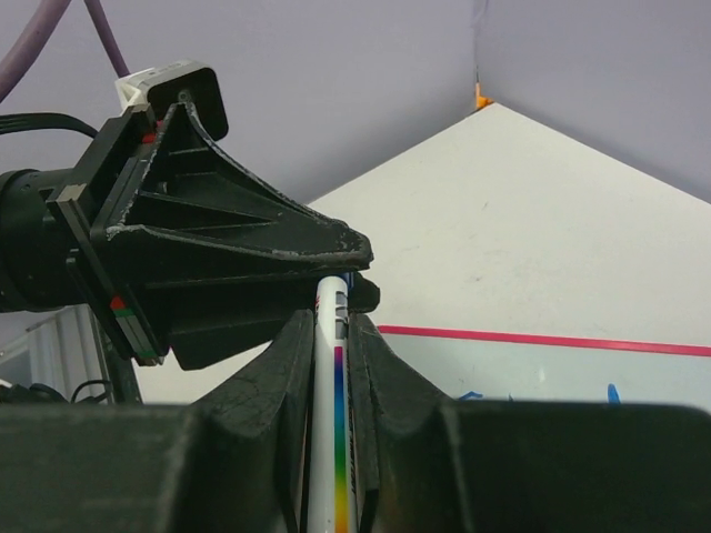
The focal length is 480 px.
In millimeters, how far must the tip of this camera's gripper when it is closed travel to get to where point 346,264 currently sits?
22

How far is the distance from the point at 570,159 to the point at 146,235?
0.691 metres

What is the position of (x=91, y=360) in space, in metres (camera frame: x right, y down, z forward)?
(-0.351, 0.125, 0.626)

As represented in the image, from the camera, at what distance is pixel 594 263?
57.2 cm

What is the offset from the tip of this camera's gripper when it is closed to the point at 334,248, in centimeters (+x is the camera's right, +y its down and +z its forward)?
(0.1, -2.4, 1.3)

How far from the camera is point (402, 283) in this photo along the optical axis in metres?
0.610

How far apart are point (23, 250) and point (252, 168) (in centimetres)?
58.4

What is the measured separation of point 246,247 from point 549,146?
693 mm

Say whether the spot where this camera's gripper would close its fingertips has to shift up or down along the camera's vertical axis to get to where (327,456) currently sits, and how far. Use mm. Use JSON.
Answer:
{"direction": "down", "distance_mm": 21}

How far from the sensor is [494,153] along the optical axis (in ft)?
2.468

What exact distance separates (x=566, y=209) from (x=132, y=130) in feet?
1.897

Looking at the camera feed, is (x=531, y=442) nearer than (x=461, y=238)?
Yes

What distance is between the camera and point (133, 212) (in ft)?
0.507

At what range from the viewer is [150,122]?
20.6 centimetres

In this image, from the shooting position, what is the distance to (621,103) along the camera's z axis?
0.647 metres

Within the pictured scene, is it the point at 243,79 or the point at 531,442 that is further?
the point at 243,79

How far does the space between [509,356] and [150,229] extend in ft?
0.857

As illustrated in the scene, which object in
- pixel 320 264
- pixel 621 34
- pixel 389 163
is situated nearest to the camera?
pixel 320 264

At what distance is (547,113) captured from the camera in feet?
2.531

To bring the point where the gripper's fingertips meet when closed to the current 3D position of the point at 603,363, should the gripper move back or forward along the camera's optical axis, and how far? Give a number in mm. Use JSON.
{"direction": "forward", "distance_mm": 165}

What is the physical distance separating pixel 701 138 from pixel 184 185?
0.630m

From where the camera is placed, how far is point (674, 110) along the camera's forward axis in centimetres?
59.0

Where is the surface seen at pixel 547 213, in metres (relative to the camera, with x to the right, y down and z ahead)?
(0.252, -0.070, 0.642)

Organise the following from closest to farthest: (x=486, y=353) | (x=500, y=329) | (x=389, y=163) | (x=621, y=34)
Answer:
(x=486, y=353), (x=500, y=329), (x=621, y=34), (x=389, y=163)

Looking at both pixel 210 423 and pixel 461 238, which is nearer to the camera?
pixel 210 423

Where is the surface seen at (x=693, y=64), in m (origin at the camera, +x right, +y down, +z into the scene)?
(0.376, -0.225, 0.542)

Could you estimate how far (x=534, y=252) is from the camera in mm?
601
